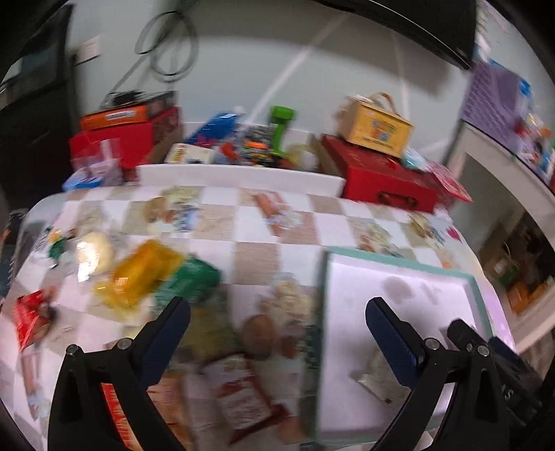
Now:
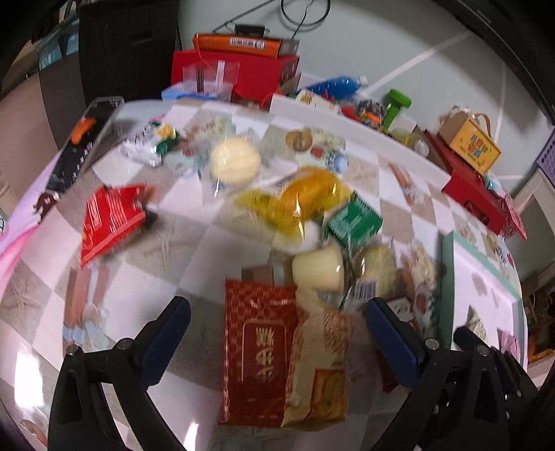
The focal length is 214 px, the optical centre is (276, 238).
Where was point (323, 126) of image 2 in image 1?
[183, 182]
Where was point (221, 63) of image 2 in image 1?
[104, 141]
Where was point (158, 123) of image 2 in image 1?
[50, 228]
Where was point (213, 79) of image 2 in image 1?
[102, 159]
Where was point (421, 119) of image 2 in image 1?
[315, 124]
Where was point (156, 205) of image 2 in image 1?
[56, 302]
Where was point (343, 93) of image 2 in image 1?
[223, 130]
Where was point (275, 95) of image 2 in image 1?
[139, 166]
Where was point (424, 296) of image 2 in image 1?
[291, 338]
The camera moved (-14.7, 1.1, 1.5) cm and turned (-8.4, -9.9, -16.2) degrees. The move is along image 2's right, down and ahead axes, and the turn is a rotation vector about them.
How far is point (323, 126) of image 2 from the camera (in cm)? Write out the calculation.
In image 1: (183, 182)
Lens distortion: too large to triangulate
Depth by eye: about 34.7 cm
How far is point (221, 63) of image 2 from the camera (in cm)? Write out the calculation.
In image 1: (104, 141)
Lens distortion: too large to triangulate
Depth by eye: about 36.7 cm
